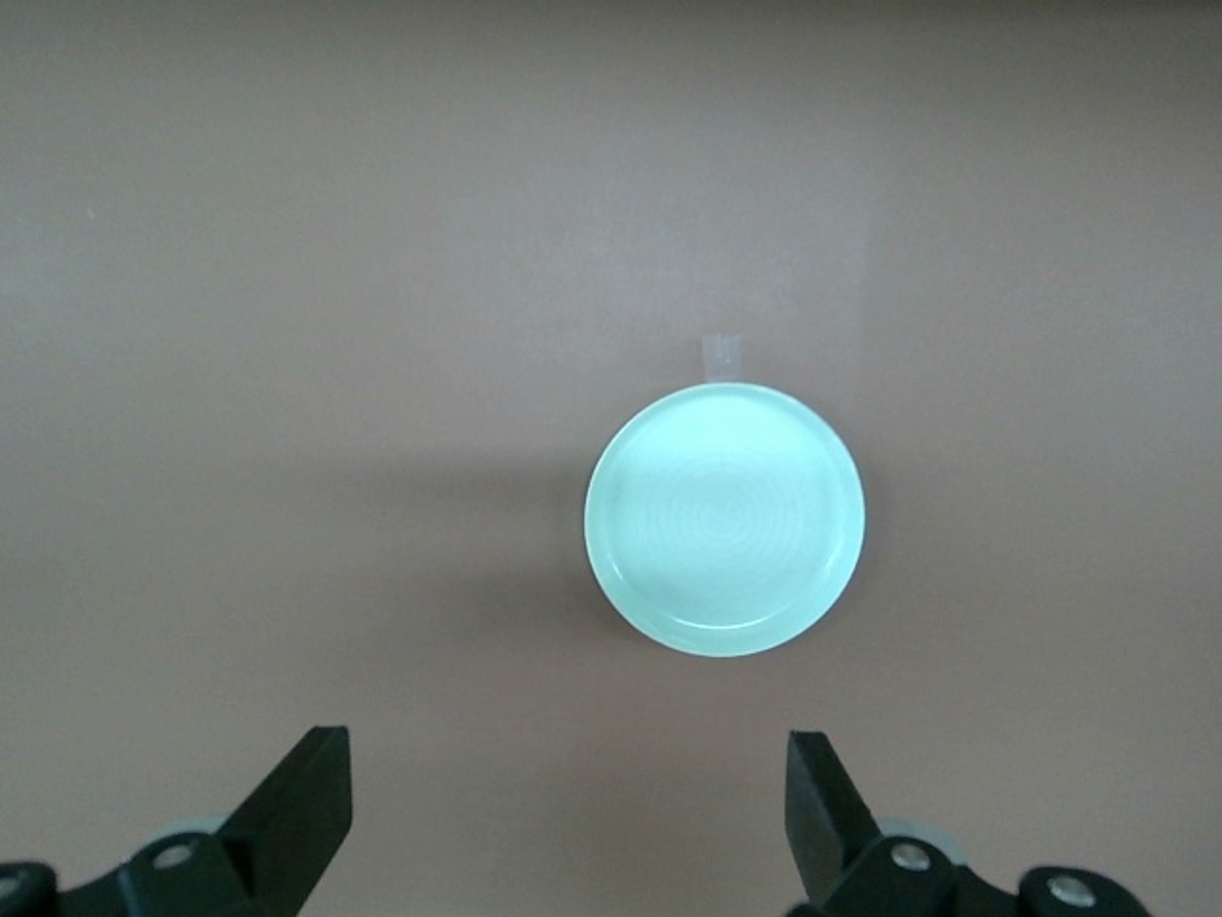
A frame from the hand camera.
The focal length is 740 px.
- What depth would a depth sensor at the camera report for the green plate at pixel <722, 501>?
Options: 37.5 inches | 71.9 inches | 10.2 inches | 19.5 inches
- 19.5 inches
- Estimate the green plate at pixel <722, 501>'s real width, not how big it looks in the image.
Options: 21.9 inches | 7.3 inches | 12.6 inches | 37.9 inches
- 7.3 inches
